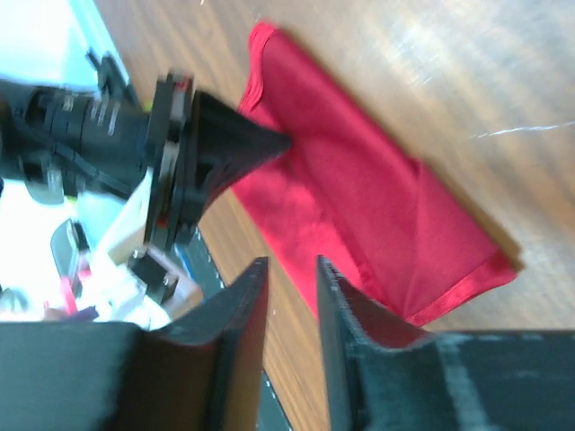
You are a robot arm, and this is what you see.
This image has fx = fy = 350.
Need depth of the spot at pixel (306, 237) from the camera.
29.4 cm.

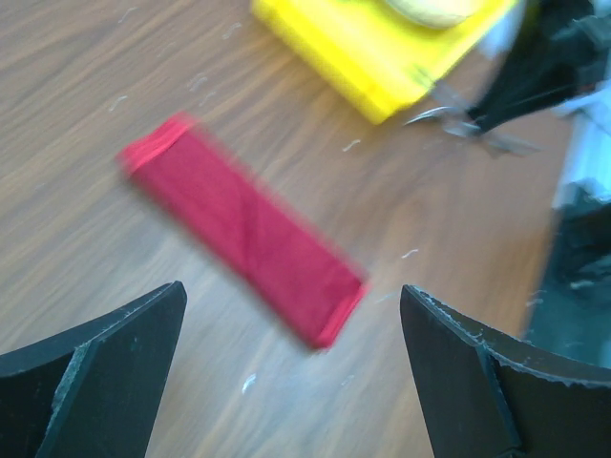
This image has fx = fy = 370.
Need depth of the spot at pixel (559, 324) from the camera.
44.5 cm.

